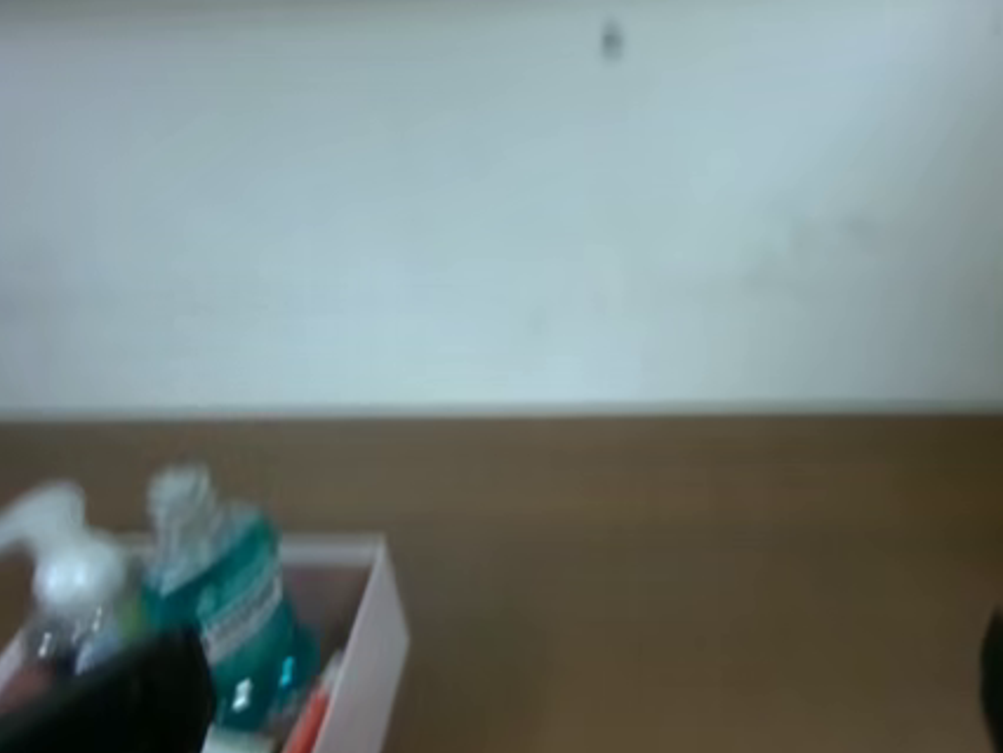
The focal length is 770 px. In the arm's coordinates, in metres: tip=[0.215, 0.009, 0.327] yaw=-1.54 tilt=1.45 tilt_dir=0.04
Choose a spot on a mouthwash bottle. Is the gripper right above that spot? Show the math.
Mouthwash bottle: pixel (215, 591)
Going straight down, the gripper lands: below the picture
Error right in the picture ≈ -0.210 m
Error up in the picture ≈ 0.228 m
Picture right, in the arm's axes = (cos(yaw), sin(yaw)) = (cos(-1.54), sin(-1.54)) = (0.031, -1.000)
Picture up, in the arm's axes = (-sin(yaw), cos(yaw)) = (1.000, 0.031)
Move = error right × picture right + error up × picture up = -0.210 × (0.031, -1.000) + 0.228 × (1.000, 0.031) = (0.221, 0.217) m
New position = tip + move = (0.215, 0.009) + (0.221, 0.217) = (0.436, 0.226) m
Distance to move = √(0.221² + 0.217²) = 0.310 m
Lined up (within 0.02 m)? 0.310 ≥ 0.02, so no
